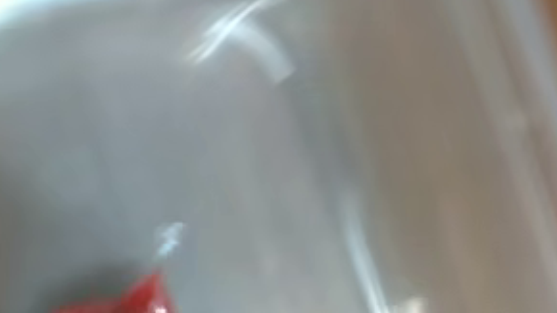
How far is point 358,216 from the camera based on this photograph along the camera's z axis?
0.914 ft

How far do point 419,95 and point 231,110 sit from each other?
75 mm

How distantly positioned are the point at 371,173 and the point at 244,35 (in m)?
0.081

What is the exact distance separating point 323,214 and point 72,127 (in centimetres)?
11.3

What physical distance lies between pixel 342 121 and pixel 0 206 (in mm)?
147

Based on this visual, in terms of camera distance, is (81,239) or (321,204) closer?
(81,239)

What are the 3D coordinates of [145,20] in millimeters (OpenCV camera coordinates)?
(-54, -54, 247)

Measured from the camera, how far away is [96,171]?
227mm

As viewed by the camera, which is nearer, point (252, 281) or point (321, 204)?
point (252, 281)

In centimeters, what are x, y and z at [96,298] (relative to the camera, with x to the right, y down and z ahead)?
(-6.6, 5.2, 21.8)

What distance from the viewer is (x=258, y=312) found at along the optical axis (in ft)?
0.821

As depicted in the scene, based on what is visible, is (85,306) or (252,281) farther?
(252,281)

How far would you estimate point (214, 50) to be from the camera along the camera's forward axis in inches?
10.34

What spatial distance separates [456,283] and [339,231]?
61mm

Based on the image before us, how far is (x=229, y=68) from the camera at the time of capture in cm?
26.5

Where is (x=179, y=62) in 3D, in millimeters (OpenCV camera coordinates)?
(-41, -38, 253)

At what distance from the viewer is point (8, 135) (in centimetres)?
21.3

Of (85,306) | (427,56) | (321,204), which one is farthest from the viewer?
(321,204)

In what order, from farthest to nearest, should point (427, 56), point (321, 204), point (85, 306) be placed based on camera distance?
point (321, 204) > point (427, 56) > point (85, 306)

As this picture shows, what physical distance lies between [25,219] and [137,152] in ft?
0.163

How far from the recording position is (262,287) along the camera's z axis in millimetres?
253

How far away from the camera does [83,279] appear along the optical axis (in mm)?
216

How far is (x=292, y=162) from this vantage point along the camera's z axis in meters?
0.273
